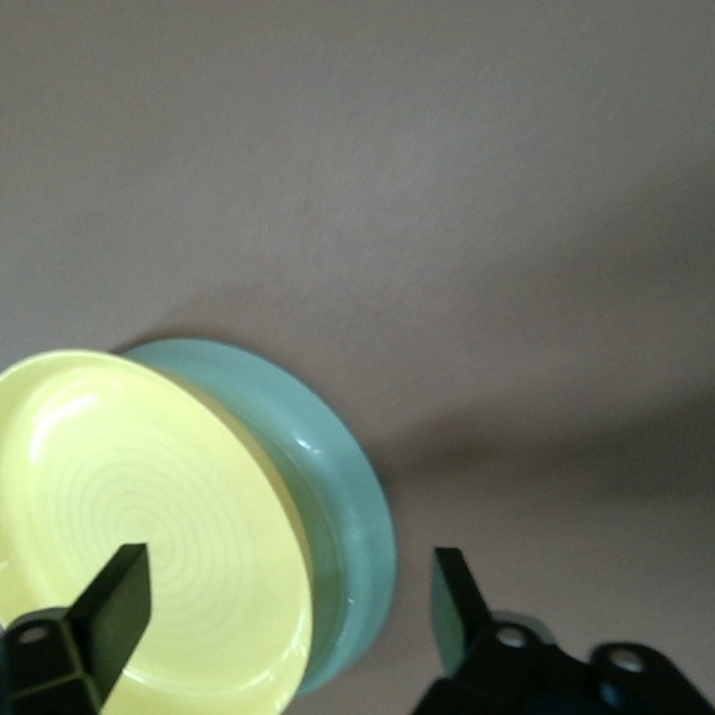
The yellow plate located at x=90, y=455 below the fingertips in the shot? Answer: no
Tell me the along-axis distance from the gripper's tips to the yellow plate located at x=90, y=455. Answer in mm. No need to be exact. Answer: 88 millimeters
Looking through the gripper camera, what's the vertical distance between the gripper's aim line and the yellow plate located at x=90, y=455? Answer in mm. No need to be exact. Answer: up by 8 millimeters
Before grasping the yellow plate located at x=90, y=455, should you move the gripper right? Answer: no
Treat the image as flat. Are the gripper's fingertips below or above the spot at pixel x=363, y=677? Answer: above
